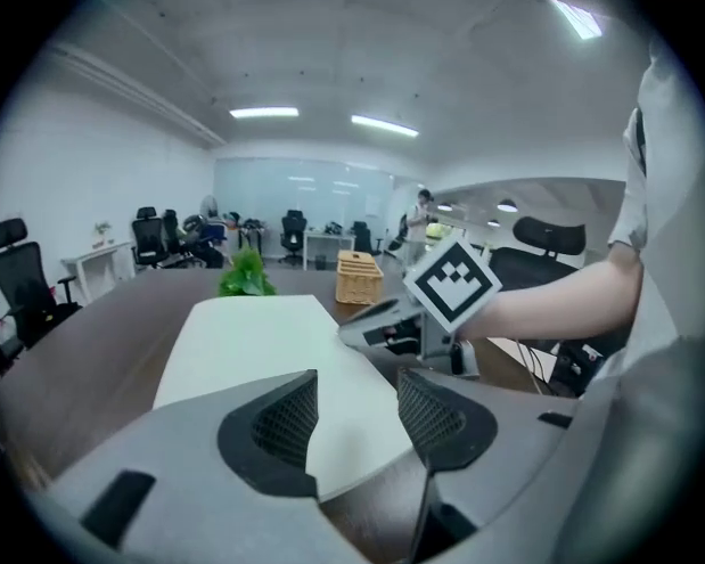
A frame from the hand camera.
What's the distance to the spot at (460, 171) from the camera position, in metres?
3.098 m
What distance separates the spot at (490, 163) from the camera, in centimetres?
230.8 cm
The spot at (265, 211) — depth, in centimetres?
366.0 cm
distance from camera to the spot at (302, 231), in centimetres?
350.0 cm
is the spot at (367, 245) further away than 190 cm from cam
Yep
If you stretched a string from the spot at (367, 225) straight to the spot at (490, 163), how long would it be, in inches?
117.1 in
